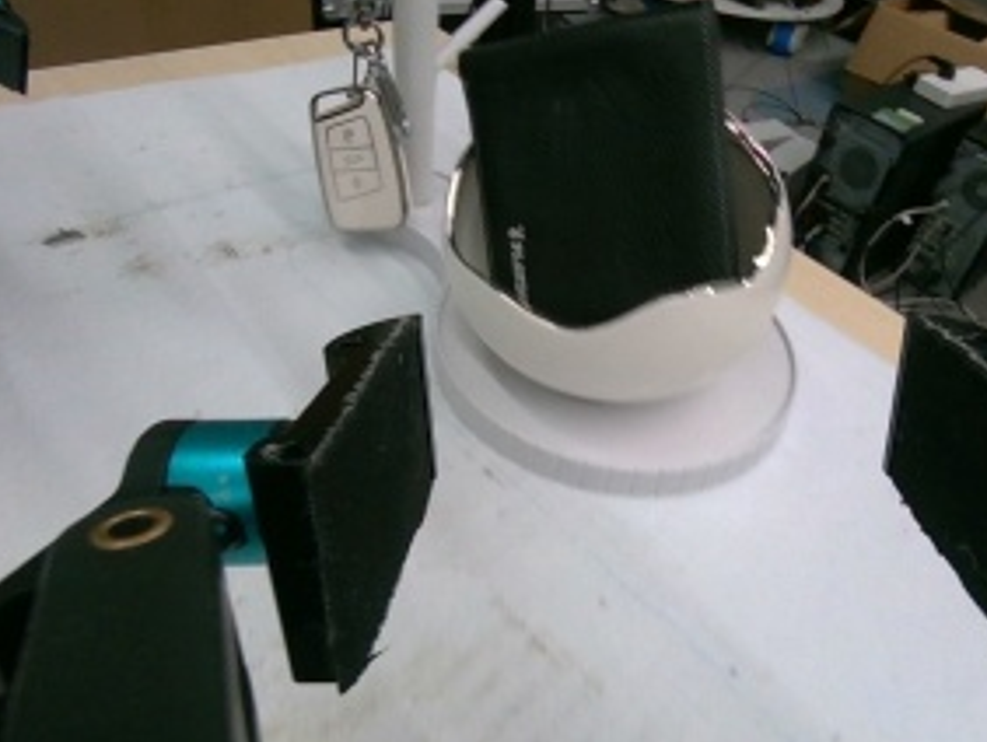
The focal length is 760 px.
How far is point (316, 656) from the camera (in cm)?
7.8
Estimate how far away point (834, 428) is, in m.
0.35
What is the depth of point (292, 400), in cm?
30.7
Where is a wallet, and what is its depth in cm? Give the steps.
Pixel: (607, 155)
Edges: (480, 188), (726, 152)
Apparent size = sqrt((726 - 480)**2 + (188 - 152)**2) = 249 px
Real size ~ 9.4 cm
Depth = focal length * real size / apparent size = 760 * 9.4 / 249 = 28.7 cm
